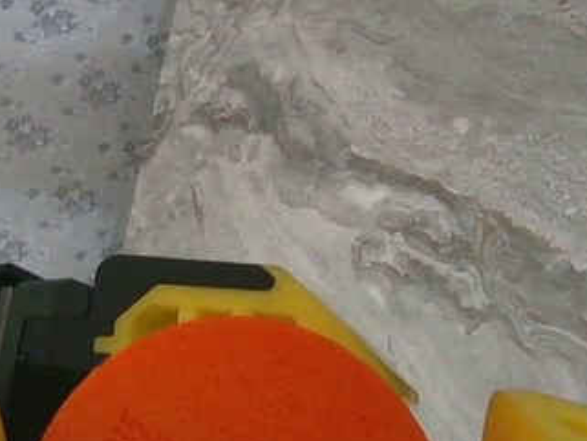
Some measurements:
From the camera's viewpoint, the farther of pixel (401,319) and pixel (209,96) is pixel (209,96).
Out of pixel (185,160) and pixel (291,202), closest to the camera is pixel (291,202).
The Euclidean distance from pixel (22,211) to pixel (401,319) measures four hundred twenty-three millimetres.
From the lens, pixel (416,321) is about four hundred twenty-nine millimetres away.
The z-distance from the camera to pixel (22,211) is six hundred ninety-one millimetres.
Pixel (319,211) has a depth from the camera of four hundred ninety-nine millimetres.
Measured in 3D, the distance from pixel (185,160) to pixel (319,211) is one hundred eighty-two millimetres.
